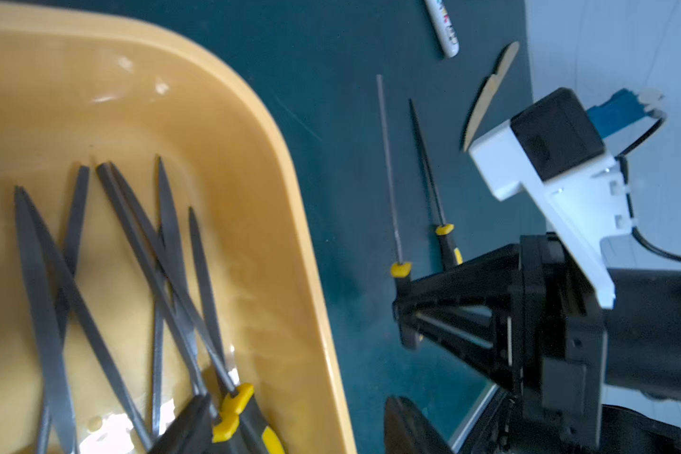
Query: how far is the white marker away from the gripper tips
(in cm) Digits only.
Result: 33.2
